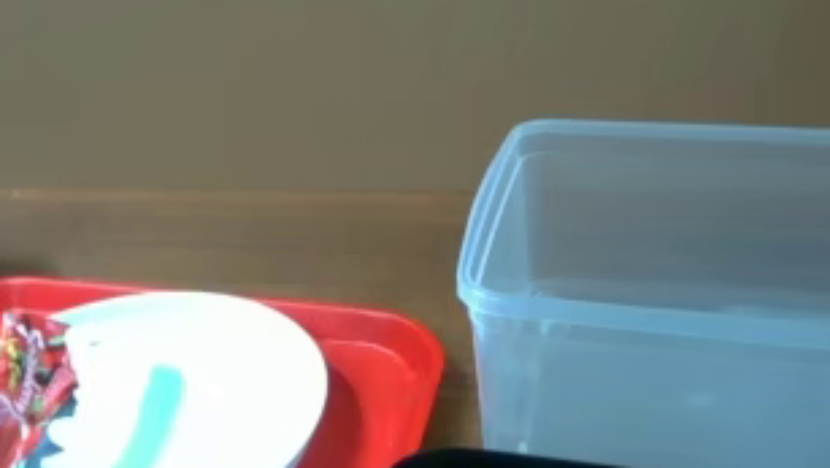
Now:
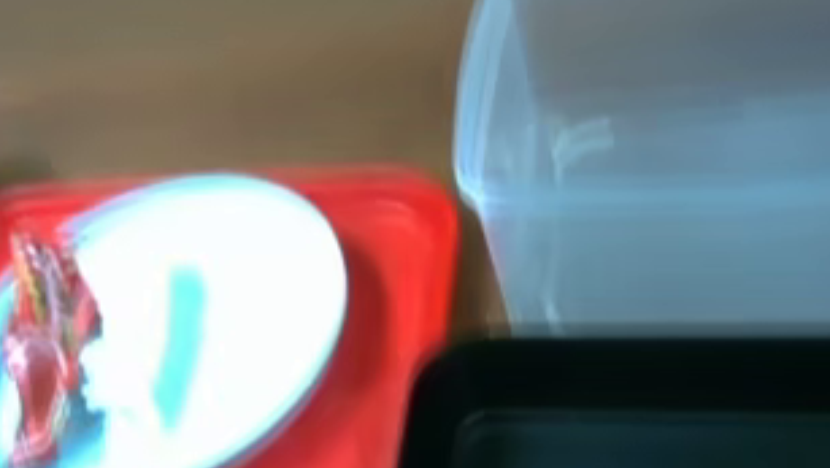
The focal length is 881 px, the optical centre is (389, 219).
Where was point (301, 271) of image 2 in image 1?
[283, 388]
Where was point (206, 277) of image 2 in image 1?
[188, 379]
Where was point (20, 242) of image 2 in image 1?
[11, 320]
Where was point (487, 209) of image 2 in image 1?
[484, 316]
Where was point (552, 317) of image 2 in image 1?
[529, 448]
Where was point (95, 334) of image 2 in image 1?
[66, 413]
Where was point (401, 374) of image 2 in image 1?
out of view
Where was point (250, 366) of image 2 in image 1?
[215, 464]
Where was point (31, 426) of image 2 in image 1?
out of view
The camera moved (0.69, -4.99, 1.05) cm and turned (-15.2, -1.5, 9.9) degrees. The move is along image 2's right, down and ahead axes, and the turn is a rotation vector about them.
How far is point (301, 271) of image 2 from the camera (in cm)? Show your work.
Match in image 1: (283, 388)
Lens distortion: small
Without the rotation = (283, 388) rotated by (15.2, 1.5, -9.9) degrees = (318, 167)
Shift in y = 167 - 271 = -104 px
Pixels from centre = 167 - 219 = -52 px
Depth = (focal length · move down - pixels from centre · move ahead) / shift = (881 · (-4.99) - (-52) · 1.05) / (-104) = (-4396.19 - (-54.6)) / (-104) = -4341.59 / (-104) = 41.7 cm
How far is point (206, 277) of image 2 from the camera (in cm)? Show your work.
Match in image 1: (188, 379)
Lens distortion: small
Without the rotation = (188, 379) rotated by (15.2, 1.5, -9.9) degrees = (225, 174)
Shift in y = 174 - 277 = -103 px
Pixels from centre = 174 - 219 = -45 px
Depth = (focal length · move down - pixels from centre · move ahead) / shift = (881 · (-4.99) - (-45) · 1.05) / (-103) = (-4396.19 - (-47.25)) / (-103) = -4348.94 / (-103) = 42.2 cm
